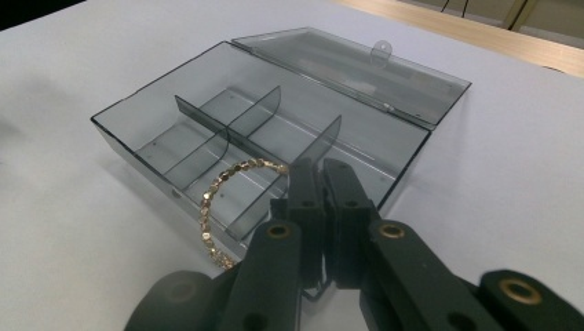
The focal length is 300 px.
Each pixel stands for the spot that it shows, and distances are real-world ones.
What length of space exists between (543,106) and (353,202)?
0.890ft

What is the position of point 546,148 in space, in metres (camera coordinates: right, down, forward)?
(0.193, -0.013, 0.226)

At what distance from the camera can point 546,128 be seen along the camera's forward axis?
0.238 metres

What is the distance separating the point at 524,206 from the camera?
7.67 inches

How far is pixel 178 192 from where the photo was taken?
6.18 inches

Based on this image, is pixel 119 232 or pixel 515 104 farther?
pixel 515 104

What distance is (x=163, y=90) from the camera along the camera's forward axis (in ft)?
0.743

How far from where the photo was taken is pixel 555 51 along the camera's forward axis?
1.127ft

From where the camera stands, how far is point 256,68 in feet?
0.824

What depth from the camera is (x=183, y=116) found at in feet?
0.834

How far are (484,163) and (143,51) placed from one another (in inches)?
13.49

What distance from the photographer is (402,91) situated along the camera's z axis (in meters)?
0.271

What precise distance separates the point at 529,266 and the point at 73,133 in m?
0.340

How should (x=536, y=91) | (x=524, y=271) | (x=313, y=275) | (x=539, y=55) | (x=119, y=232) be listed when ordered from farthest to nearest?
(x=539, y=55)
(x=536, y=91)
(x=119, y=232)
(x=524, y=271)
(x=313, y=275)

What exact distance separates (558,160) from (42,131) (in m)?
0.410

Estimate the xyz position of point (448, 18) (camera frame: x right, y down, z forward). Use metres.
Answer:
(0.211, -0.196, 0.399)

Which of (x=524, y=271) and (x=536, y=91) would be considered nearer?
(x=524, y=271)
